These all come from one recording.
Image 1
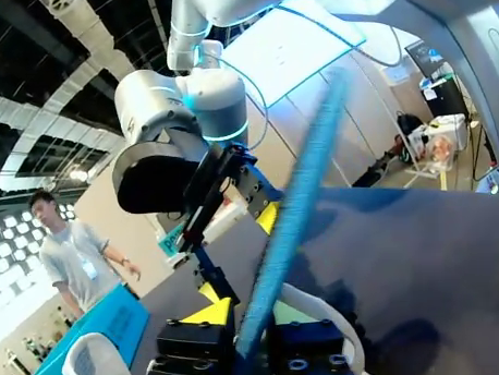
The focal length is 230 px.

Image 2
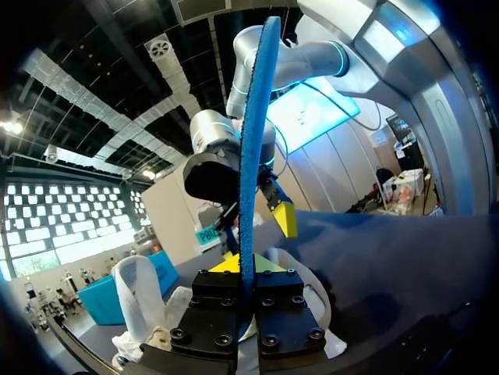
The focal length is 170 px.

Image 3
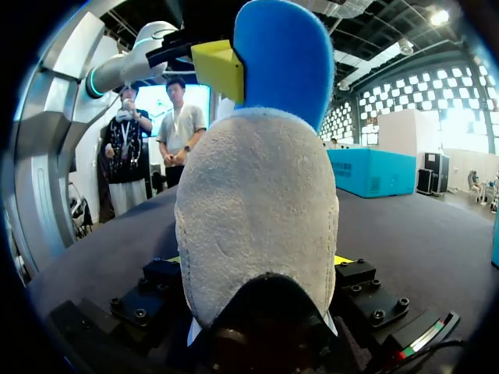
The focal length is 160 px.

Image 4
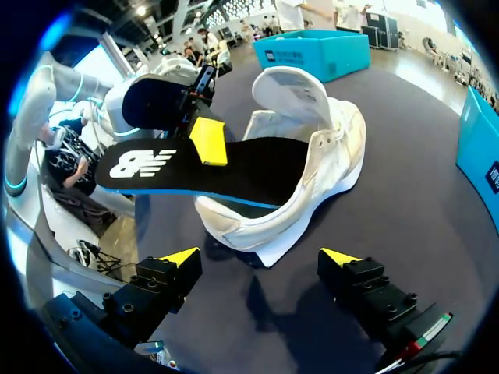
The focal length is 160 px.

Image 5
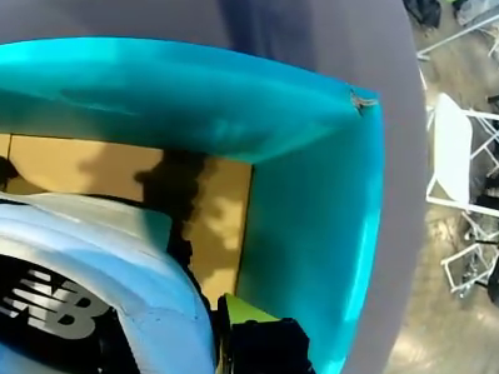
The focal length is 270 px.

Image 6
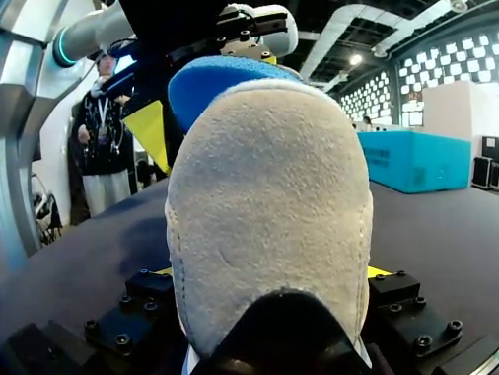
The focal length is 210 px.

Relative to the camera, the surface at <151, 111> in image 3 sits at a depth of 144 centimetres.
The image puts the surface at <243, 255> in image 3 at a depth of 6 centimetres.
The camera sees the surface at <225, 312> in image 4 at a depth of 17 centimetres.
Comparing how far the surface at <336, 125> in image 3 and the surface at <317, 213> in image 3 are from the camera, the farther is the surface at <336, 125> in image 3.
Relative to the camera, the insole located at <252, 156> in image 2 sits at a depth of 6 centimetres.
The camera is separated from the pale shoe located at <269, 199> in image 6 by 6 centimetres.
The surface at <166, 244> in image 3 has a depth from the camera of 19 centimetres.
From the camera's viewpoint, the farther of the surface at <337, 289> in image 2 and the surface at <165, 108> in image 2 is the surface at <165, 108> in image 2.
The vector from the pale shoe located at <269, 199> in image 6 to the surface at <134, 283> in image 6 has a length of 8 centimetres.
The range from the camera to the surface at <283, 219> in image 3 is 6 centimetres.
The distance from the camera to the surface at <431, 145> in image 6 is 33 centimetres.
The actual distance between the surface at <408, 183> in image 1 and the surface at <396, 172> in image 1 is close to 35 centimetres.
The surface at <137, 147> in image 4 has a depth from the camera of 9 centimetres.
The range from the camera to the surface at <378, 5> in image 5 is 28 centimetres.
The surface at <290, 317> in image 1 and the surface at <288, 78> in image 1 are 186 centimetres apart.
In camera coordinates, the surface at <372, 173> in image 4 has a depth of 21 centimetres.
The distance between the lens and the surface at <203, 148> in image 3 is 6 centimetres.
